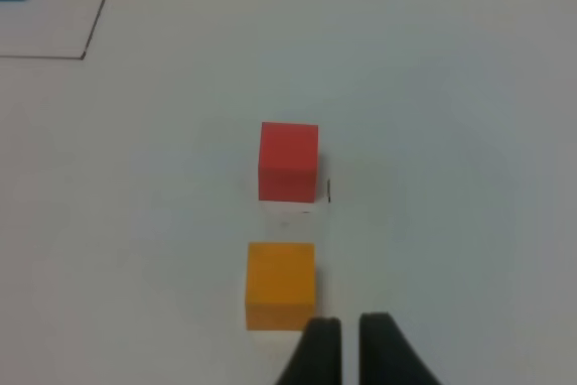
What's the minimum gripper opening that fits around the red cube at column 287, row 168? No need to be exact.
4cm
